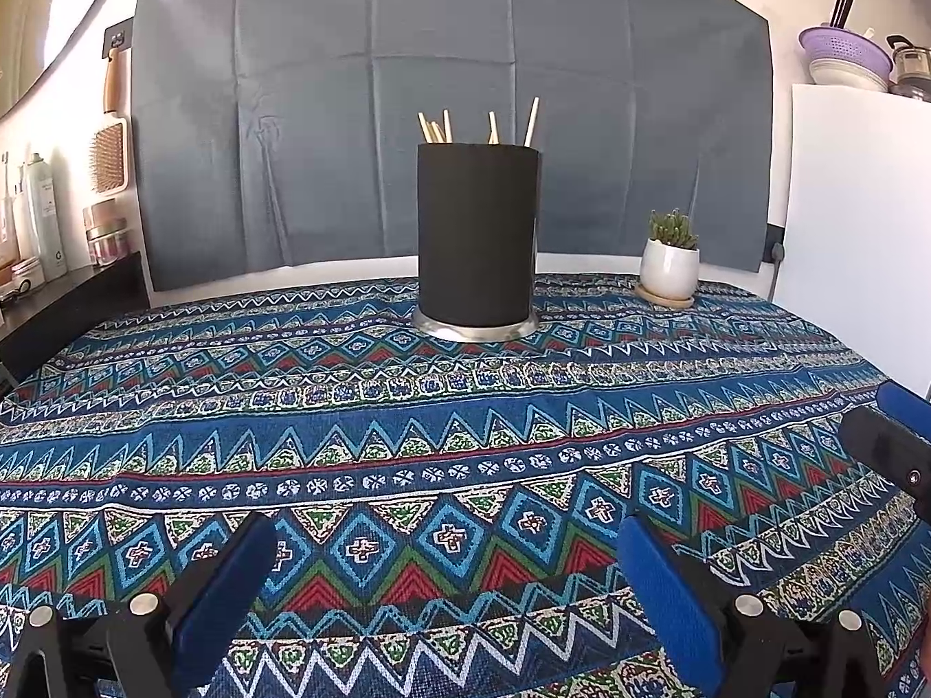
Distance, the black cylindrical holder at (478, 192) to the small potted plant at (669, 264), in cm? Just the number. 28.6
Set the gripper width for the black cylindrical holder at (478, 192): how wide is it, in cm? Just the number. 9.6
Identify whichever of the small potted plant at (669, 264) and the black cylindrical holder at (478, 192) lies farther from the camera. small potted plant
